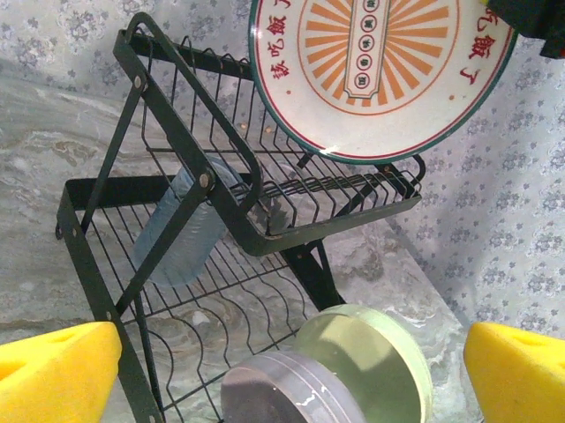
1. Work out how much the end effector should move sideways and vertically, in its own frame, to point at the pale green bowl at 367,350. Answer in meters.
Right by 0.082 meters / down by 0.218 meters
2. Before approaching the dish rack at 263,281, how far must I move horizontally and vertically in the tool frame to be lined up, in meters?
Left by 0.039 meters / down by 0.238 meters
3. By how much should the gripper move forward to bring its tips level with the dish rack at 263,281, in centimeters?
34.4 centimeters
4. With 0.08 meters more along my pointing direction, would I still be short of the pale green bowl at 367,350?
Yes
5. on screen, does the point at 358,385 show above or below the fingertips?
Below
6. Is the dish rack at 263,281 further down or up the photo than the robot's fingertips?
Up
